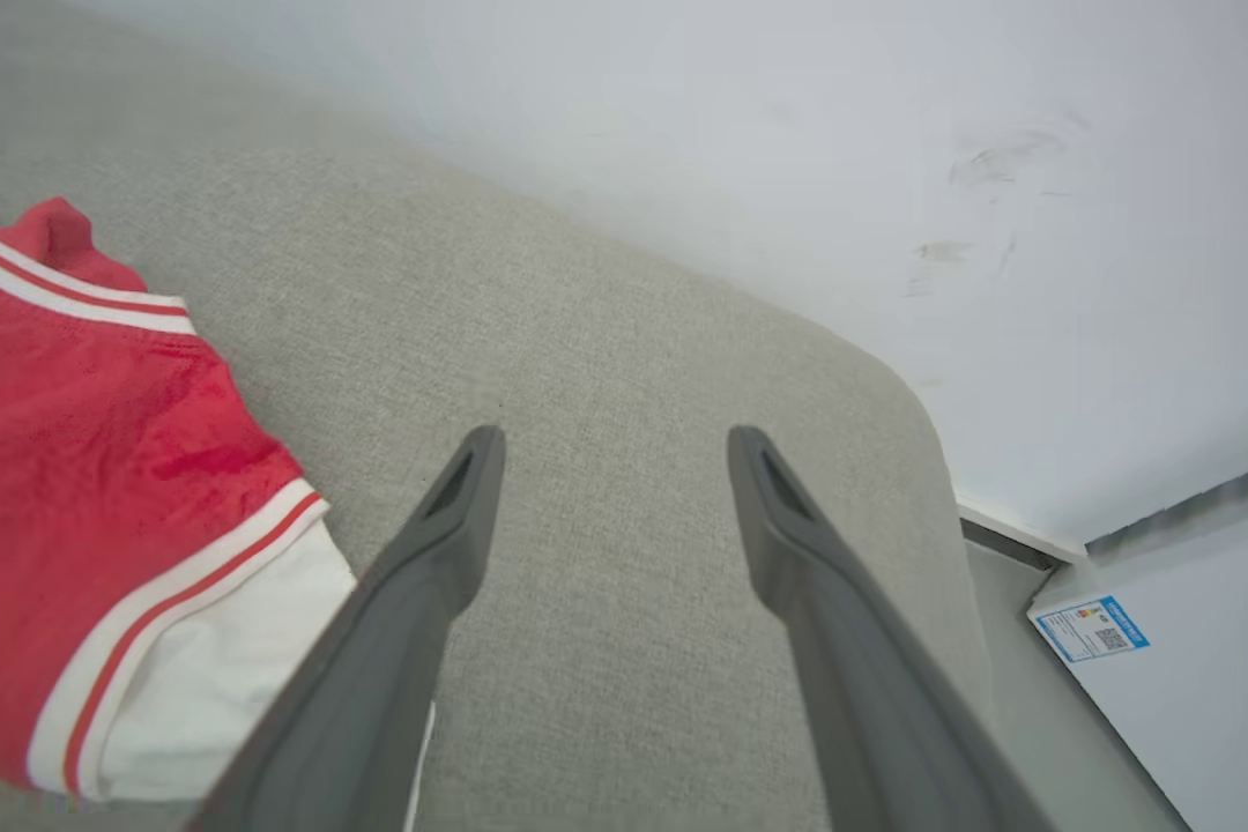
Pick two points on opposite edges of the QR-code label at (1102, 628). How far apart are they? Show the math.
Physical span ≈ 11.0 cm
Opposite edges: (1050, 643), (1132, 620)
Apparent span = √((1132 - 1050)² + (643 - 620)²) = 85 px
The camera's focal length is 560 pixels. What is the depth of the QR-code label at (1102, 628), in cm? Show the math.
Distance = focal length × physical span / apparent span = 560 × 11.0 / 85 = 72.5 cm
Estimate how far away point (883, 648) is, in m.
0.07
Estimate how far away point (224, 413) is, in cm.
19.7
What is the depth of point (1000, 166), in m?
0.48
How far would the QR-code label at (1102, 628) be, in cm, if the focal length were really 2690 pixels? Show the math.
Distance = focal length × physical span / apparent span = 2690 × 11.0 / 85 = 348.1 cm
